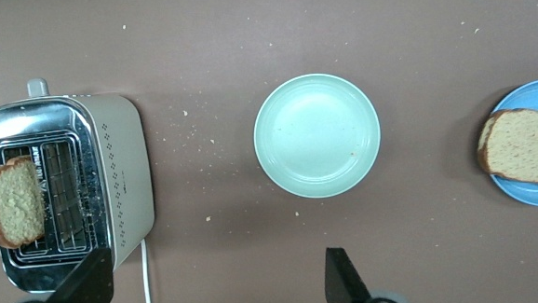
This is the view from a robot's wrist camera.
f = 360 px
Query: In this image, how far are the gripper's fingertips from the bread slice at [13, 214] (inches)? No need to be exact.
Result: 15in
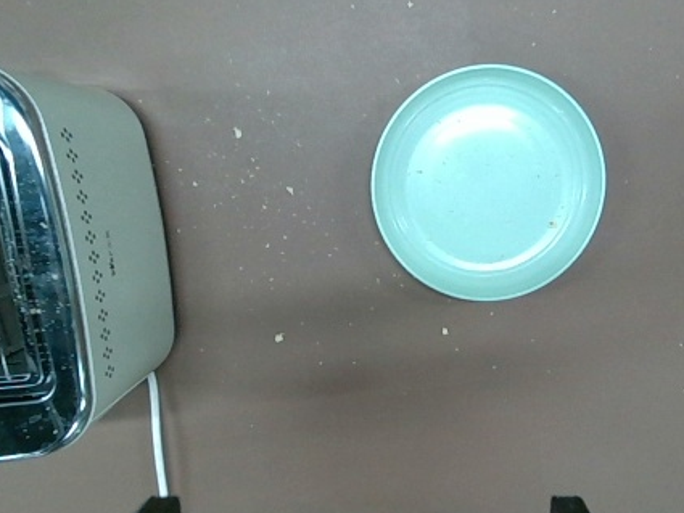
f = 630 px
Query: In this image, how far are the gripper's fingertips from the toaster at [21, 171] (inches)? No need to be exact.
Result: 12in
